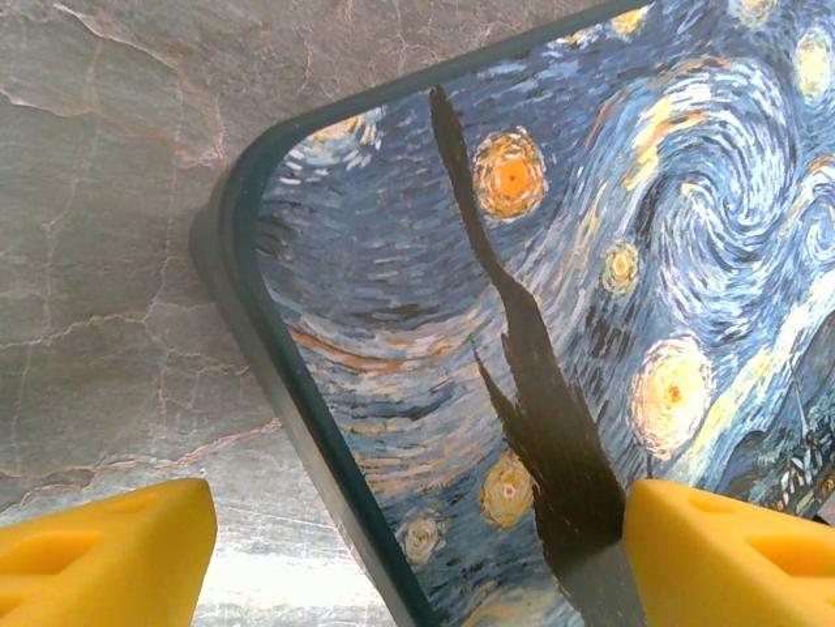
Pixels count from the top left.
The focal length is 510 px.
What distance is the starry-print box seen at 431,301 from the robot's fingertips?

It's 4.4cm.

